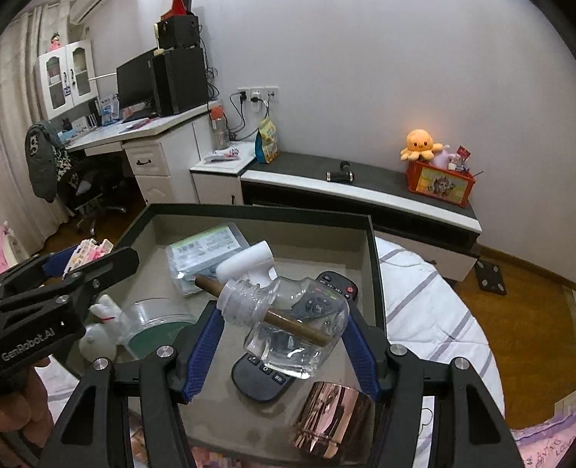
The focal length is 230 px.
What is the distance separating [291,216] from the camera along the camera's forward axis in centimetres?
26.0

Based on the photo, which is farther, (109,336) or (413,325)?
(413,325)

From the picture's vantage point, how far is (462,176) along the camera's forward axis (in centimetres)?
82.9

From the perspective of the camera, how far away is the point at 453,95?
784 mm

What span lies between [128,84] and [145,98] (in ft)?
0.730

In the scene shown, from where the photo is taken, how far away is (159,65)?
0.807m

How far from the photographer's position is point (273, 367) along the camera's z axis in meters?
0.094

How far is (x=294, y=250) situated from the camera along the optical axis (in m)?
0.275

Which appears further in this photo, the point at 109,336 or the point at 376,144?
the point at 376,144

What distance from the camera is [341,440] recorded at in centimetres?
10.0

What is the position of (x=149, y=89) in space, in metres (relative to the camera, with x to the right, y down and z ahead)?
(-0.864, -0.941, 1.091)

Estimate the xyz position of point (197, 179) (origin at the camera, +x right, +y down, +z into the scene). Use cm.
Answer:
(-47.7, -29.6, 115.9)

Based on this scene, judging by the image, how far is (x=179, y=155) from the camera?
3.404ft

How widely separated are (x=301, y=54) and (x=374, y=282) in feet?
3.938

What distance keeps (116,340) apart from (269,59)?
1.320 m

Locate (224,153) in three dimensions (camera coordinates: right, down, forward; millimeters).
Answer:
(-338, -437, 1179)

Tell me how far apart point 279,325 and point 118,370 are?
0.228 feet

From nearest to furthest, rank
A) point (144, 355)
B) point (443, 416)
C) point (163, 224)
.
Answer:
point (443, 416) → point (144, 355) → point (163, 224)

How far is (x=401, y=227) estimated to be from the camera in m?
0.957

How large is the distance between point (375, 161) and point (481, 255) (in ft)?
3.140

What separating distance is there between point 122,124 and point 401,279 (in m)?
1.743

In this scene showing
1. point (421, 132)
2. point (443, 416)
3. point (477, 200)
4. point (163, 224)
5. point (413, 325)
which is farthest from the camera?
point (477, 200)

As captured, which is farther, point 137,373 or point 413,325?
point 413,325
